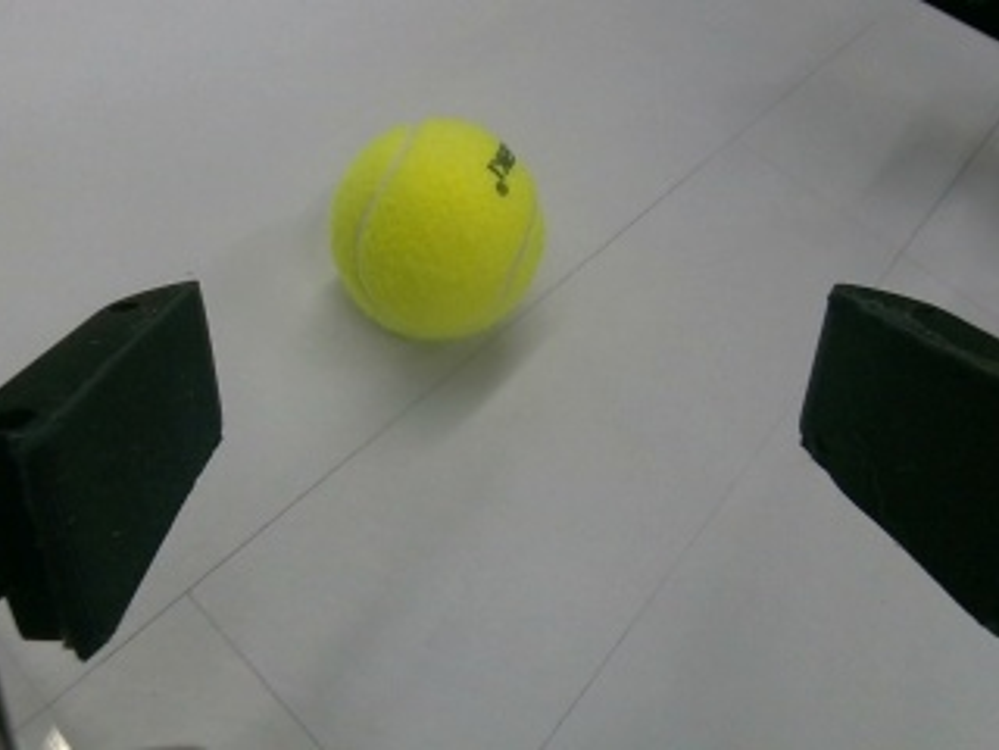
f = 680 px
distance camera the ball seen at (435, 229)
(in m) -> About 0.18 m.
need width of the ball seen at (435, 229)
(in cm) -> About 6 cm.
